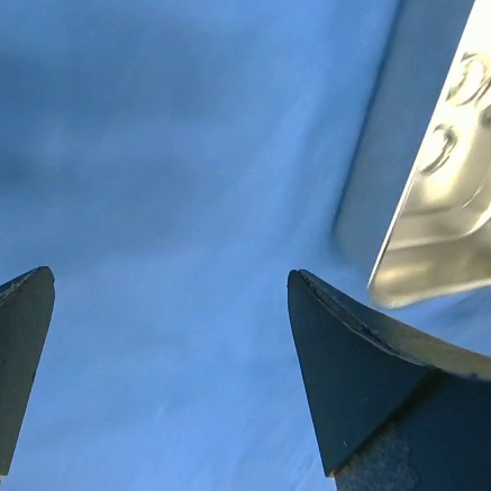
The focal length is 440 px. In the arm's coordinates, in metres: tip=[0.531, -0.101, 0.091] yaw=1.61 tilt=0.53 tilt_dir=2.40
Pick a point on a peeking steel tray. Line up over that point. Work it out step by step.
Peeking steel tray: at (462, 160)
Where the gripper would land: (123, 197)
Gap right in the picture: about 0.218 m
Gap up in the picture: about -0.013 m (measured in the arm's xy plane; from this camera angle, the point appears above the landing spot)
Picture right, in the arm's axes = (cos(yaw), sin(yaw)) = (cos(1.61), sin(1.61)) = (-0.039, 0.999)
Picture up, in the arm's axes = (-sin(yaw), cos(yaw)) = (-0.999, -0.039)
Move = gap right * picture right + gap up * picture up = 0.218 * (-0.039, 0.999) + (-0.013) * (-0.999, -0.039) = (0.004, 0.218) m
Target = tip + move = (0.531, -0.101) + (0.004, 0.218) = (0.535, 0.117) m
Length of the move = sqrt(0.004^2 + 0.218^2) = 0.218 m
Lined up already (within 0.02 m)? 0.218 >= 0.02, so no
